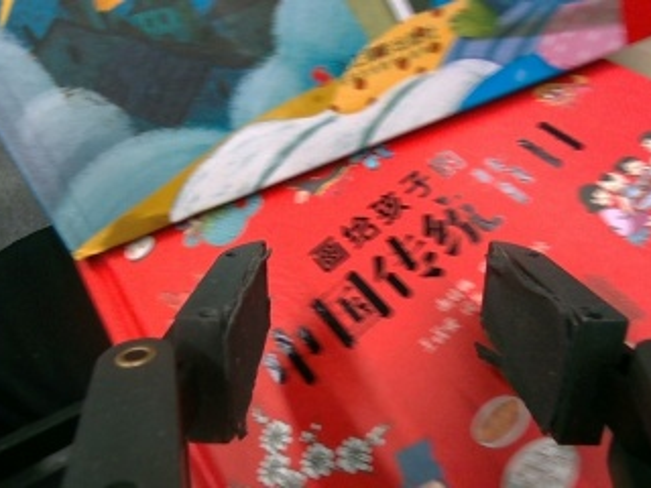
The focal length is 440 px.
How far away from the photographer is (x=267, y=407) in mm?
111

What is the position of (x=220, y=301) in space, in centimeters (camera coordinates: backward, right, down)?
(-7.3, -1.7, 1.0)

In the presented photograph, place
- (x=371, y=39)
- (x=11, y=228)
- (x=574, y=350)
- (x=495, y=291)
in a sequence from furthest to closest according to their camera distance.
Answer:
(x=11, y=228) → (x=371, y=39) → (x=495, y=291) → (x=574, y=350)

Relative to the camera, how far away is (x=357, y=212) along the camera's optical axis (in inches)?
5.23

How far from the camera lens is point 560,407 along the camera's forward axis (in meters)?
0.068

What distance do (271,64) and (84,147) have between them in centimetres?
6.3

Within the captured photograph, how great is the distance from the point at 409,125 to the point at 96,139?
0.098m

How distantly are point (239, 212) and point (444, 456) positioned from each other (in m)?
0.092

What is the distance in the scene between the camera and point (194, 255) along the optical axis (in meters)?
0.139

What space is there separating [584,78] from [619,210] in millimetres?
51

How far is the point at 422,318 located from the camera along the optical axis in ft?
0.369

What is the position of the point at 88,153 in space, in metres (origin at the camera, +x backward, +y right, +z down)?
(-0.137, -0.073, -0.028)

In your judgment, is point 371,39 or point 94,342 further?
point 94,342

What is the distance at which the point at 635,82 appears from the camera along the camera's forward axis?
0.436 feet

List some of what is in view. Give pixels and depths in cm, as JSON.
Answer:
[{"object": "red book", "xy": [456, 267], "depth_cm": 11.7}]

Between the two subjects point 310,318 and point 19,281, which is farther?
point 19,281

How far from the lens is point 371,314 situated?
0.116 m

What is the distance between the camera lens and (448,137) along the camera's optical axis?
13.9cm
